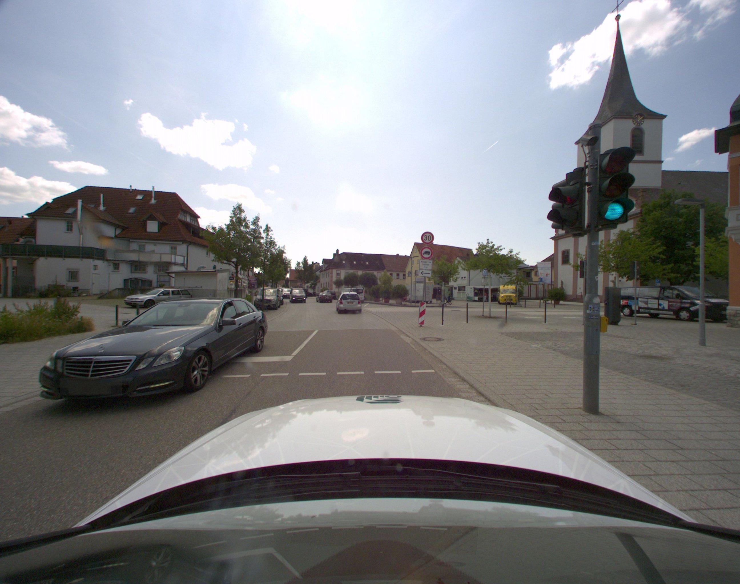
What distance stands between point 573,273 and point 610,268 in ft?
112

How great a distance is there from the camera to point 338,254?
3017 inches

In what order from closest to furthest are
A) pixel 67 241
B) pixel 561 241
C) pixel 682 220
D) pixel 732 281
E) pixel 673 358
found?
pixel 673 358
pixel 732 281
pixel 682 220
pixel 67 241
pixel 561 241

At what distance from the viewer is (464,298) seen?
50142 mm

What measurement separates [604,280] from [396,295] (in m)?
32.5

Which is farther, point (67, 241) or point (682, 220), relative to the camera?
point (67, 241)

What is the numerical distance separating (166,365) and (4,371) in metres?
4.19

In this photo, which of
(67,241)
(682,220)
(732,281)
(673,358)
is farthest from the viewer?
(67,241)

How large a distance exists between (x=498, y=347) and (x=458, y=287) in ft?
153

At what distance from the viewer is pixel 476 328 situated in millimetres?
11249

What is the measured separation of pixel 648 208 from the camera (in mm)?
30265

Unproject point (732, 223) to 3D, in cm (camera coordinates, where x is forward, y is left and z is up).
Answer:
(1178, -1521, 280)

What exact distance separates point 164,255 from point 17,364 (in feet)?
101

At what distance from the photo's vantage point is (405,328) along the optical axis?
37.4ft

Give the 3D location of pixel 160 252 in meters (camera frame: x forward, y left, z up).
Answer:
(33.71, 26.15, 4.52)

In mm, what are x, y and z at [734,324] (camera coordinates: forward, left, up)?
(12140, -15768, -1467)

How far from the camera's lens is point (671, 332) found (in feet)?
34.4

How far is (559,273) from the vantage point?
49.0m

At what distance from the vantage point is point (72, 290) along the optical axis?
89.4 ft

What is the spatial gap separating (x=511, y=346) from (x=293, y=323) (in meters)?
10.3

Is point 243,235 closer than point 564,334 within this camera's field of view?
No

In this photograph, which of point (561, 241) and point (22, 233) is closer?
point (22, 233)

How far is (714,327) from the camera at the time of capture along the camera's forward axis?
39.6 feet
